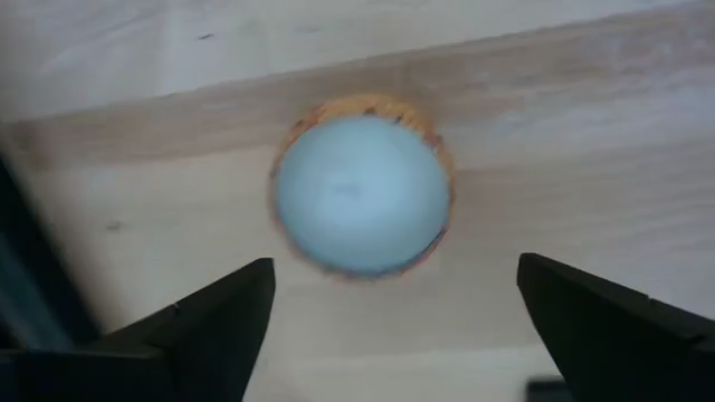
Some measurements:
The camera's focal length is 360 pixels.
Need the farther of pixel <365, 295> and pixel <533, 156> from the camera. Pixel <365, 295>.
Kindly provide the distance between pixel <526, 121> and pixel <365, 295>. Approximately 109 mm.
Can you tell me whether pixel <93, 42> or pixel <34, 150> is closer to the camera? Pixel <93, 42>.
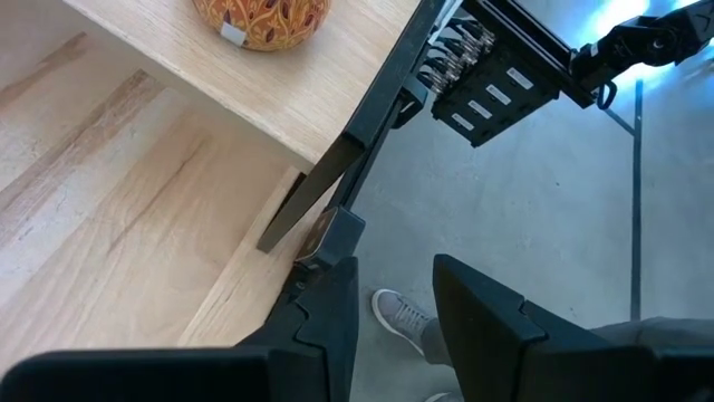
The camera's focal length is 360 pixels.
Need the farther of pixel <461, 332> and pixel <653, 160> from the camera. Pixel <653, 160>.
Kindly provide the distance between pixel <653, 160> and pixel <317, 108>. Approximately 3065 mm.
Can you tell me whether pixel <317, 108> or pixel <595, 306> is closer to the camera? Pixel <317, 108>.
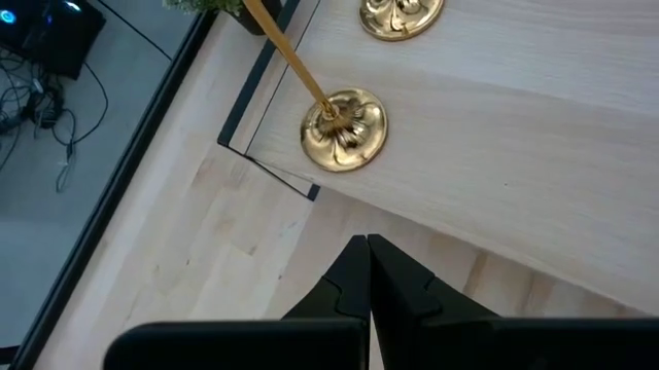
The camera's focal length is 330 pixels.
Need the farther of pixel <158, 161> and pixel <515, 132> from the camera. Pixel <158, 161>.
Kindly provide the distance between pixel <21, 42> and pixel <619, 243>. Approximately 2808 mm.
Can you tell me whether pixel <220, 313> or pixel <619, 243> is closer to the camera? Pixel <619, 243>.
